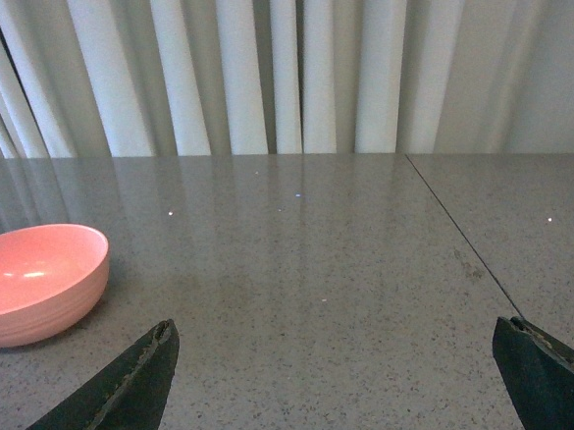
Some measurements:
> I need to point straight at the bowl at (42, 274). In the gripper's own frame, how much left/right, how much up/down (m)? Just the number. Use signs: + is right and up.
[-0.255, -0.150]
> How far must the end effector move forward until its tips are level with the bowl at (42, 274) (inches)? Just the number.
9.3
